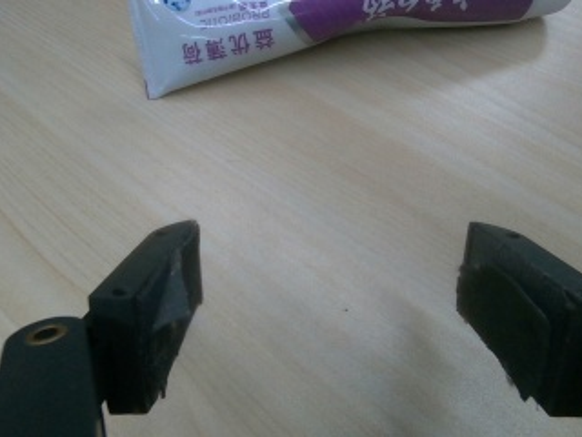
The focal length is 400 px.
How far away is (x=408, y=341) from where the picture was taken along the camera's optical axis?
0.123 meters

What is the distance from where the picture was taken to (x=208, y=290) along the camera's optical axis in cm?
13.3

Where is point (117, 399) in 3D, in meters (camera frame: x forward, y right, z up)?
(0.068, -0.030, -0.031)

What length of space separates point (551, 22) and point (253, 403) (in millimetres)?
222

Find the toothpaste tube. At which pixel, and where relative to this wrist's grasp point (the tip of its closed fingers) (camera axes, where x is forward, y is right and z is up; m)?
[319, 22], offset (0.054, 0.002, 0.089)

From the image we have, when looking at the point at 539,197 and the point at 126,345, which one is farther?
the point at 539,197

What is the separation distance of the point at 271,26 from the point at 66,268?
12.3 cm

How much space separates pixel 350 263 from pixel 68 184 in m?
0.113

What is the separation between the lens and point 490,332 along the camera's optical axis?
0.082 m

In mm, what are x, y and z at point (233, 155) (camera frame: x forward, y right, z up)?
(160, -23, 25)

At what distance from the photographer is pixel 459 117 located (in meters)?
0.167

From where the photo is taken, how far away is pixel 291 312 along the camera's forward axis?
0.129 m

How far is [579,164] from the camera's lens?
15.4 centimetres

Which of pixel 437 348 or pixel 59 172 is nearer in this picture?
pixel 437 348

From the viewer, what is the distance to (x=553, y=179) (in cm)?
15.1

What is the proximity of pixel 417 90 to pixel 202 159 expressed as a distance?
0.099m

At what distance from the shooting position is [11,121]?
0.566ft

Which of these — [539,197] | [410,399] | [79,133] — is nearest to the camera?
[410,399]
